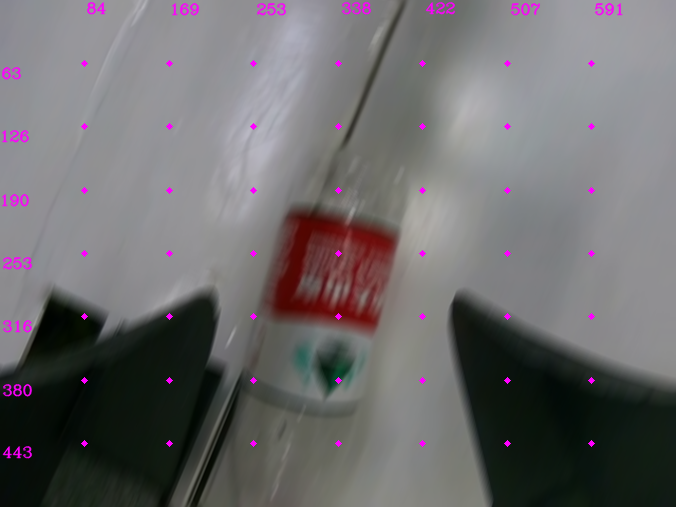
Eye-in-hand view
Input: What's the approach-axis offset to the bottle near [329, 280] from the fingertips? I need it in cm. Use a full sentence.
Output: Moving straight along its axis, the tool tip reaches the level of the bottle near [329, 280] after 3.3 cm.
